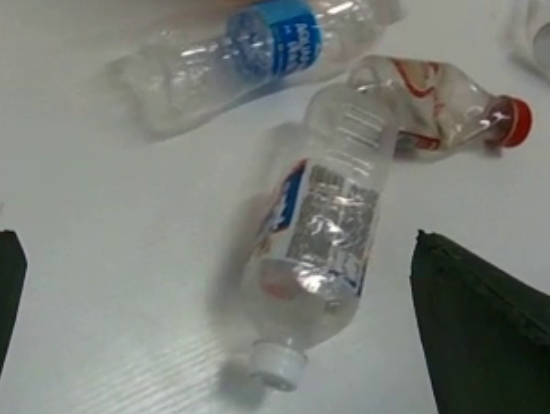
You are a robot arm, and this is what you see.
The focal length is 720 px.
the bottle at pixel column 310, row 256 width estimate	6.5 centimetres.
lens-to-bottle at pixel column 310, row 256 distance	40.4 centimetres.
